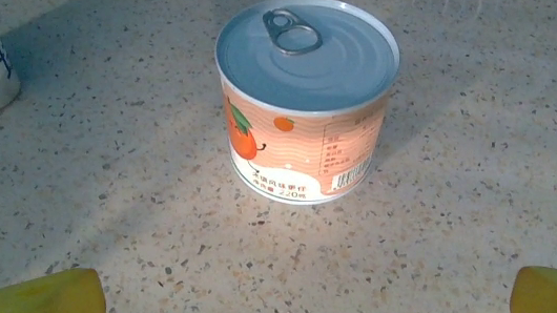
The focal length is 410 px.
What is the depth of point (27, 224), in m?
0.178
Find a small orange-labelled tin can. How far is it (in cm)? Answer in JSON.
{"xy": [308, 99], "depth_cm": 14.8}
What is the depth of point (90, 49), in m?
0.256
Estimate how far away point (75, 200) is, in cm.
18.7
